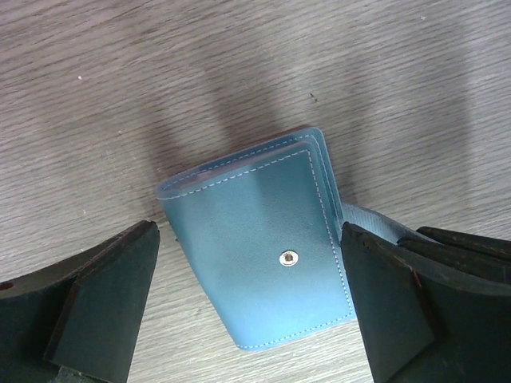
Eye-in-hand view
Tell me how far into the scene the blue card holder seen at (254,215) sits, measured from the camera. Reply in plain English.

The blue card holder seen at (254,215) lies at roughly 13.7 centimetres from the camera.

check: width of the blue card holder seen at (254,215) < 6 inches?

Yes

